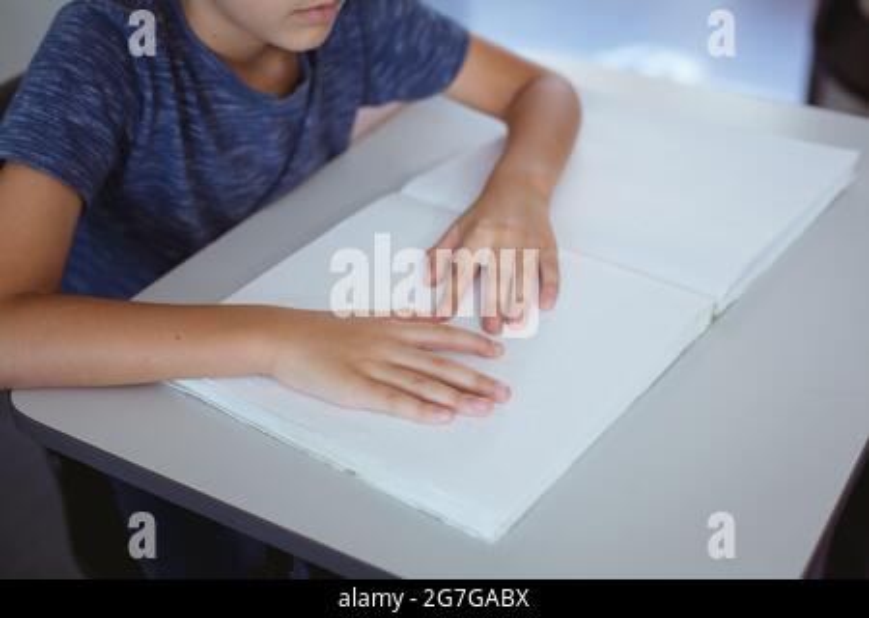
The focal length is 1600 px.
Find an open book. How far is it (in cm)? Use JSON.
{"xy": [603, 327], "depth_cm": 109.1}
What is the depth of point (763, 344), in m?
1.103
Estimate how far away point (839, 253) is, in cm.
119.9
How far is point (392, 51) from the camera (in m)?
1.443
